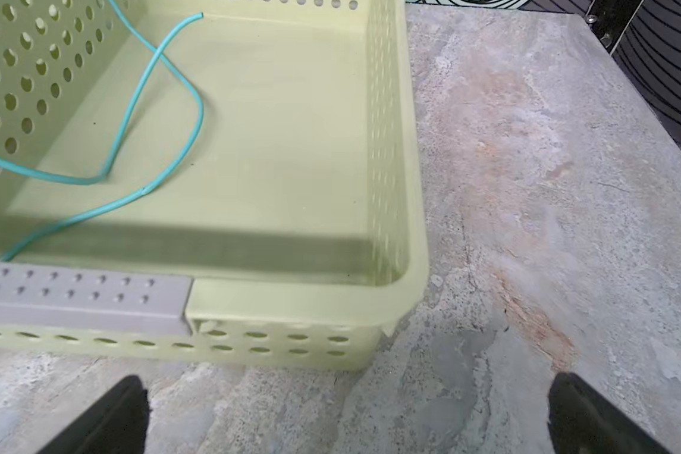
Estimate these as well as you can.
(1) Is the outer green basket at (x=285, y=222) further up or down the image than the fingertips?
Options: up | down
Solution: up
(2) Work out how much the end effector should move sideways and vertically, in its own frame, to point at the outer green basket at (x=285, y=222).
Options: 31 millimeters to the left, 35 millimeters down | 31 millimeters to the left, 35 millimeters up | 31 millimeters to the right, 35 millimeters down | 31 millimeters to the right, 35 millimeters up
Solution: 31 millimeters to the left, 35 millimeters down
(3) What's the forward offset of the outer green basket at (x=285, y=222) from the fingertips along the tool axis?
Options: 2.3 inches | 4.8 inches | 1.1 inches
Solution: 4.8 inches
